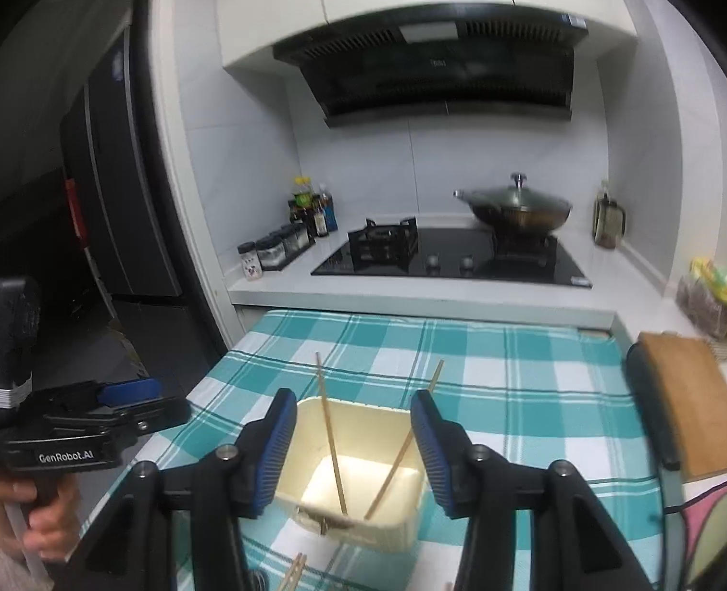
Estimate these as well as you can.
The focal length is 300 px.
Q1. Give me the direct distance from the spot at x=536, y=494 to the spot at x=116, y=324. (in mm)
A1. 2201 mm

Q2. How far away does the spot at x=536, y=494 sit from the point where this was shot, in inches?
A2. 2.6 in

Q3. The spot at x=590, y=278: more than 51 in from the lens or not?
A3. no

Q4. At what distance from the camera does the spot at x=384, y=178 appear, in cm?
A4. 109.9 cm

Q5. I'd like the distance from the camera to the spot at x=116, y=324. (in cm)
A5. 145.7 cm

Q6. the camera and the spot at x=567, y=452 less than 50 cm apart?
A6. yes

